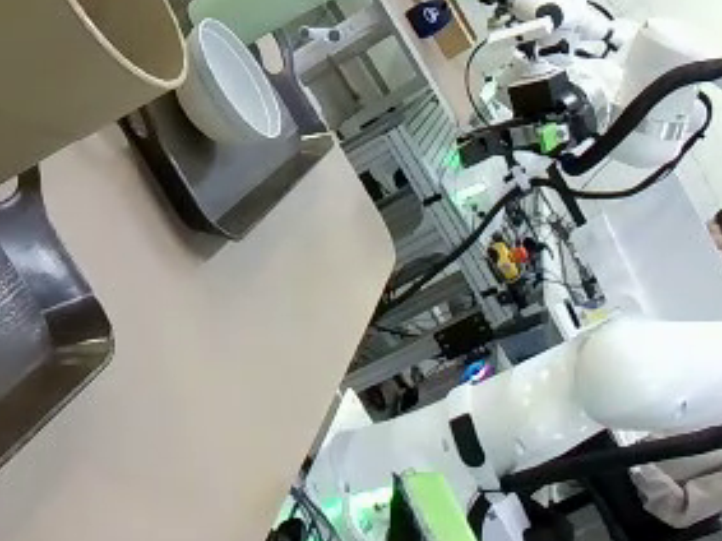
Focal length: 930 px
Relative to the camera, the point at (488, 414) sits at a depth of 97.1 centimeters.
Measured from the camera, the point at (585, 292) is 271.6 centimeters away.
The point at (162, 108) lies at roughly 71.0 centimeters from the camera.
The estimated depth of the point at (70, 498) from the camera is 43.1 centimeters.
Along the camera's viewing axis, the point at (241, 460) is 59.0 centimeters out.
Ranking the point at (139, 54) and the point at (600, 246) by depth, the farther comes out as the point at (600, 246).
